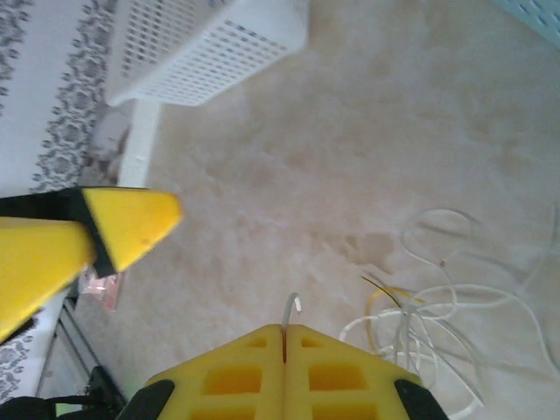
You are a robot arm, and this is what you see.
> Please report the distance between the lens and the point at column 45, row 285. Measure in cm. Just the number.
10.7
> what is distance of the point at column 21, row 174 to the camera
Measure in cm. Just the number.
56.9
> Depth of the point at column 239, row 129 from the viewer in cm? Just the number.
38.8
> Please tell me the depth of the point at column 128, row 232 as seen from the camera. Measure in cm. Just the number.
21.7
> depth of the point at column 543, row 97
Measure in cm. Just the number.
19.9
> Camera-to-point at column 347, row 219 range in cm? Just the number.
27.2
> How far off is the point at column 383, row 283 from whoever took this picture in cm? Just the number.
24.2
> What distance is there between the point at column 543, row 97 and the point at column 239, row 129 in cm? Just the number.
27.7
